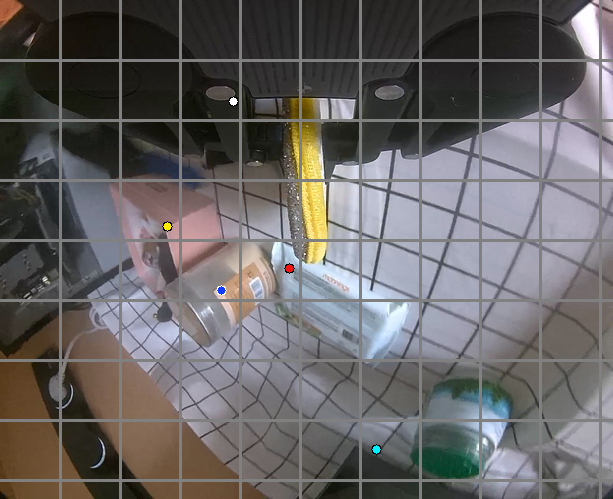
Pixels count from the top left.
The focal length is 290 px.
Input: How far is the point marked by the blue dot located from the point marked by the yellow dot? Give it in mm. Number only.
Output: 89
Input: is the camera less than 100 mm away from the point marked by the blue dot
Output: no
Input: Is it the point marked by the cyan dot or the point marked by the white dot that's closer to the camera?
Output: point marked by the white dot
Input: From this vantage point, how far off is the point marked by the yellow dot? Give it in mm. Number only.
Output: 265
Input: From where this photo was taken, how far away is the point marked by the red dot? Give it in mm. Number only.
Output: 258
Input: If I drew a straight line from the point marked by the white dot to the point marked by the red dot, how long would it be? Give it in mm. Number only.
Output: 202
